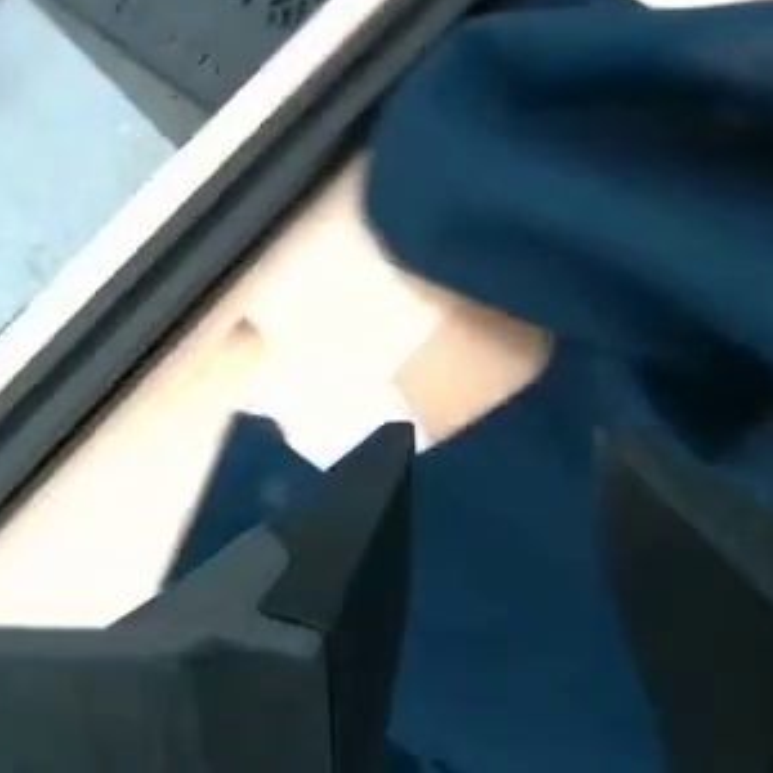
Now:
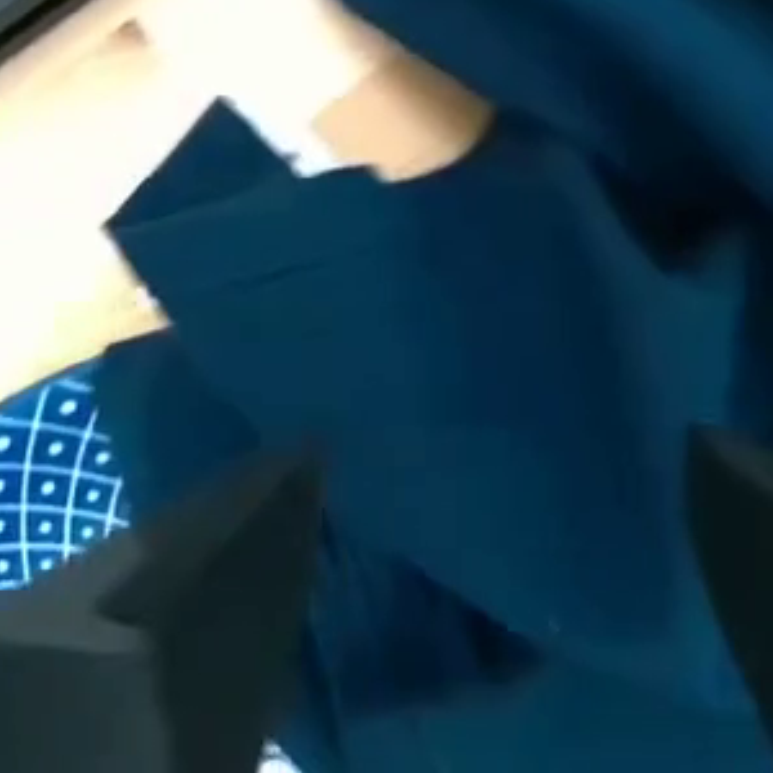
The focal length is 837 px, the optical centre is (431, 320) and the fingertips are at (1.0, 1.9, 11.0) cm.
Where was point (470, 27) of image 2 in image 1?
[511, 272]
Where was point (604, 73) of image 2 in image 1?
[621, 292]
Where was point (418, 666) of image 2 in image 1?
out of view
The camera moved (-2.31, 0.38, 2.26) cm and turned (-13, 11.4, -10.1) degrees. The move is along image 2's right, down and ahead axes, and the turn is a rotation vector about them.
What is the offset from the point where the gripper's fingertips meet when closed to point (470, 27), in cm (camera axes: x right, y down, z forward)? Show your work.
Match in image 1: (511, 272)
Lens distortion: small
With the camera's turn undone = (511, 272) rotated by (13, -11.4, 10.1) degrees = (369, 77)
Disparity in x = 369 - 470 = -101 px
Pixels from centre = 369 - 431 = -62 px
Depth = (focal length * move right - pixels from centre * move ahead) / disparity = (837 * (-2.31) - (-62) * 2.26) / (-101) = (-1933.47 - (-140.12)) / (-101) = -1793.35 / (-101) = 17.8 cm
Right of the camera = (x - centre x) * depth / focal length = (470 - 431) * 17.8 / 837 = 0.8 cm
Down from the camera = (y - centre y) * depth / focal length = (27 - 320) * 17.8 / 837 = -6.2 cm
Offset = (right, down, depth) - fingertips = (0.8, -6.2, 17.8) - (1.0, 1.9, 11.0) = (-0.2, -8.1, 6.8) cm
Between the fingers? no
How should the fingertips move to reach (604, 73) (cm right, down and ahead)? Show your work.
Match in image 1: (621, 292)
Lens distortion: small
With the camera's turn undone = (621, 292) rotated by (13, -11.4, 10.1) degrees = (473, 120)
Disparity in x = 473 - 604 = -131 px
Pixels from centre = 473 - 431 = 42 px
Depth = (focal length * move right - pixels from centre * move ahead) / disparity = (837 * (-2.31) - 42 * 2.26) / (-131) = (-1933.47 - 94.92) / (-131) = -2028.39 / (-131) = 15.5 cm
Right of the camera = (x - centre x) * depth / focal length = (604 - 431) * 15.5 / 837 = 3.2 cm
Down from the camera = (y - centre y) * depth / focal length = (73 - 320) * 15.5 / 837 = -4.6 cm
Offset = (right, down, depth) - fingertips = (3.2, -4.6, 15.5) - (1.0, 1.9, 11.0) = (2.2, -6.5, 4.5) cm
Between the fingers? no
